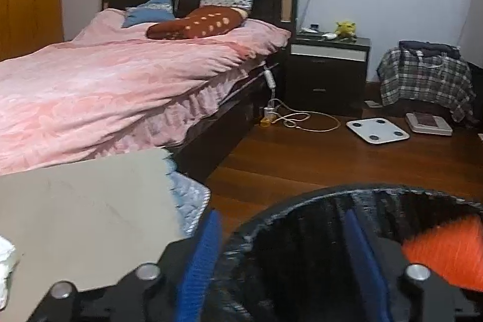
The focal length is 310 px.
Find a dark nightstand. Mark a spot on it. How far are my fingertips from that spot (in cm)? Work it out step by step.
Where the fingertips would meet: pixel (283, 220), depth: about 13.1 cm
Dark nightstand: pixel (326, 68), depth: about 182.4 cm
Forward = object depth - fingertip depth = 182.4 - 13.1 = 169.3 cm
Right of the fingertips: about 25.9 cm
Down from the fingertips: about -47.7 cm
Total distance = sqrt(forward^2 + right^2 + down^2) = sqrt(169.3^2 + 25.9^2 + (-47.7)^2) = 177.8 cm
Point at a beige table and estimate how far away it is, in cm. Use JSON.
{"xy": [58, 207], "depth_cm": 30.9}
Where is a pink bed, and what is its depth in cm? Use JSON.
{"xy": [83, 98], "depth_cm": 68.4}
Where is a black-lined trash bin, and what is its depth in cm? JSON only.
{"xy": [381, 197], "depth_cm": 34.7}
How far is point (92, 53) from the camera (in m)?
1.239
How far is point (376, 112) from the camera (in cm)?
198.7
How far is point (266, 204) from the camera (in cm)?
113.8
